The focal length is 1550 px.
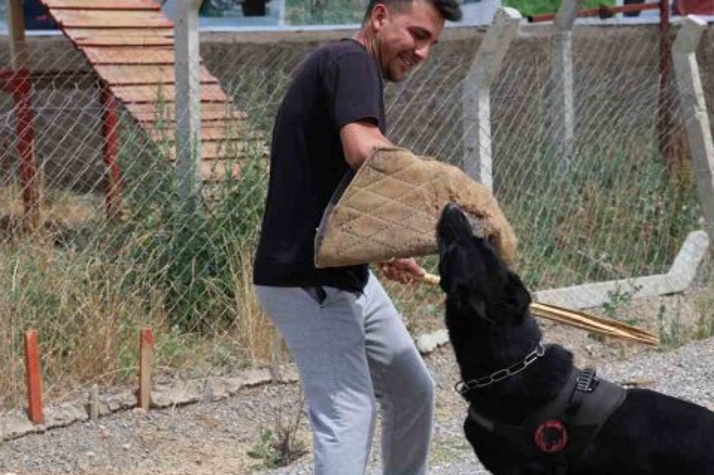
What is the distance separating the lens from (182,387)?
278 inches

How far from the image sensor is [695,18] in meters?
9.37

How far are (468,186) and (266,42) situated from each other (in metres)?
8.54

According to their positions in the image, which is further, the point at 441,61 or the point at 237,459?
the point at 441,61

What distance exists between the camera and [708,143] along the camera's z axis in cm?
943

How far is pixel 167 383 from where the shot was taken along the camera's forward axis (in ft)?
23.3

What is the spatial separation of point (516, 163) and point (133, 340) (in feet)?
10.0

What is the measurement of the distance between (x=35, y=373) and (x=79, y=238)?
1229 millimetres

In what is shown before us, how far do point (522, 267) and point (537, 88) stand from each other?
2312mm

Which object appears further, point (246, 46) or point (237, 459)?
point (246, 46)

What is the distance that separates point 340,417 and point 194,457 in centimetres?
255

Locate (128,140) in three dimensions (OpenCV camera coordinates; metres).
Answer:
(-1.17, -0.50, 8.01)

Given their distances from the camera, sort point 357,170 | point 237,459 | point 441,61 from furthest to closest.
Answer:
point 441,61
point 237,459
point 357,170

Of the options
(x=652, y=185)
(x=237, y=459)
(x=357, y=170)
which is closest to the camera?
(x=357, y=170)

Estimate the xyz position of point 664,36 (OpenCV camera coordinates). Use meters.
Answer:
(2.10, -1.38, 10.55)

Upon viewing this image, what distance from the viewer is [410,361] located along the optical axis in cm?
457

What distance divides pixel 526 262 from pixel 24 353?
3.05 m

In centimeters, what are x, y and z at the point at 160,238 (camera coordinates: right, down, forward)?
(-96, 1, 764)

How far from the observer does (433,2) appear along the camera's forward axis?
423 centimetres

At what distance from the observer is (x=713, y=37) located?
1070cm

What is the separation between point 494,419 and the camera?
425cm

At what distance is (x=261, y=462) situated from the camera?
6.50m

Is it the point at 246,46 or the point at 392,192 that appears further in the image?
the point at 246,46
